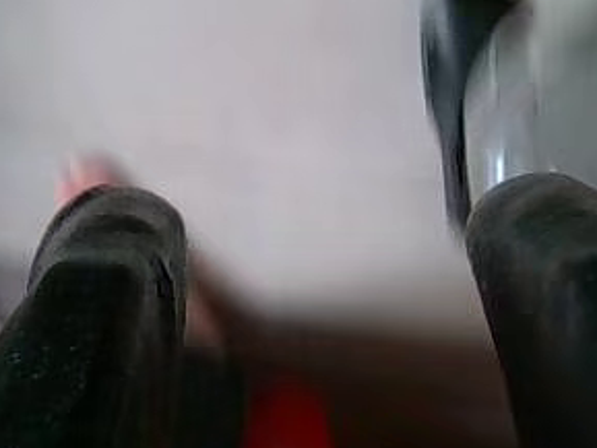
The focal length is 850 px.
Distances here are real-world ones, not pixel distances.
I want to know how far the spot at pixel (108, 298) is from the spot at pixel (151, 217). 0.9 inches
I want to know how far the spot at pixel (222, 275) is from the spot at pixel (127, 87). 6.6 inches
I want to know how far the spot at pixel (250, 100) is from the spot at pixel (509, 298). 21.6 inches
